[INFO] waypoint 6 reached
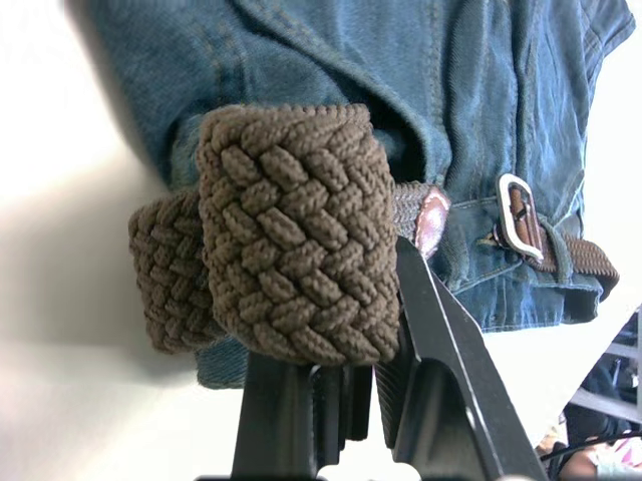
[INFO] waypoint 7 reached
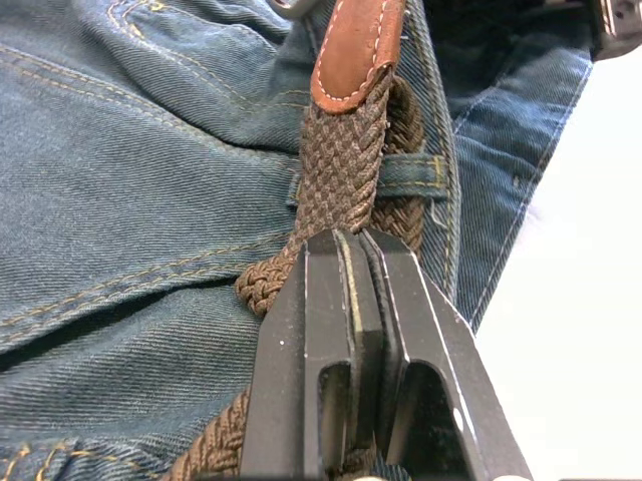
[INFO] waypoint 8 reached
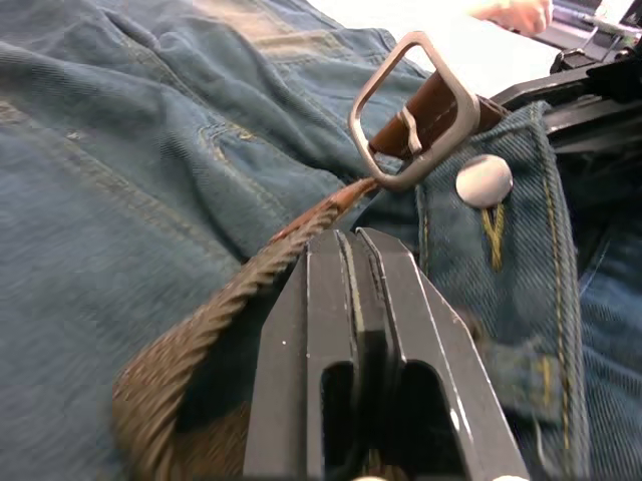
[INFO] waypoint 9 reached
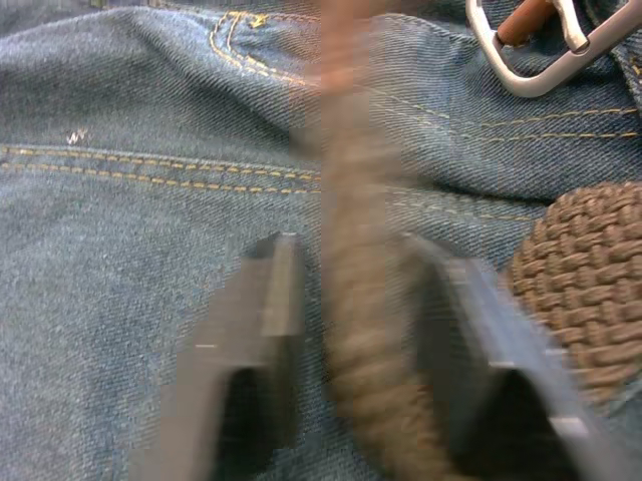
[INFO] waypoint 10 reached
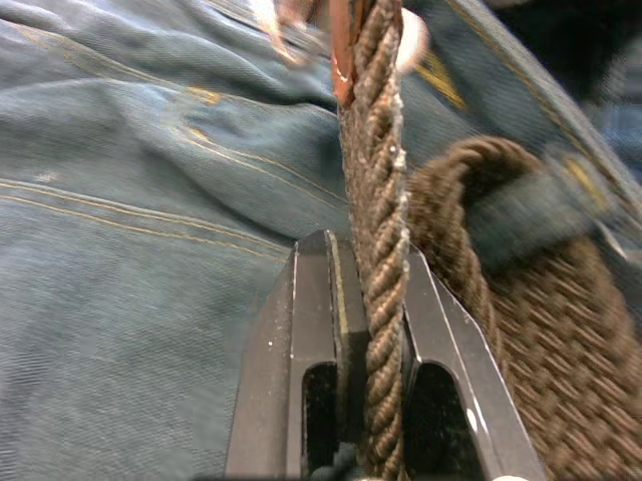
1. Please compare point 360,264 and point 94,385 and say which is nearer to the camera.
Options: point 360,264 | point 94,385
point 360,264
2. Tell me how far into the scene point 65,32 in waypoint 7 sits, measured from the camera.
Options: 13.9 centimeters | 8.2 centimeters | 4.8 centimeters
13.9 centimeters
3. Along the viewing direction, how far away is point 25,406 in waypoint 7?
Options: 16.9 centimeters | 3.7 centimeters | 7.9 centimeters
7.9 centimeters
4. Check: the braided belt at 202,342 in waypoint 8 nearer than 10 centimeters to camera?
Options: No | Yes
Yes
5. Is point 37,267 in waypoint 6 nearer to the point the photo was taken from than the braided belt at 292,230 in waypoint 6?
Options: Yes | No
No
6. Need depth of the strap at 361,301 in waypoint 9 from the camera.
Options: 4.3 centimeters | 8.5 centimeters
8.5 centimeters
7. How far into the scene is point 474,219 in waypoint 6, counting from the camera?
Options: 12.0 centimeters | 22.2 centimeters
22.2 centimeters
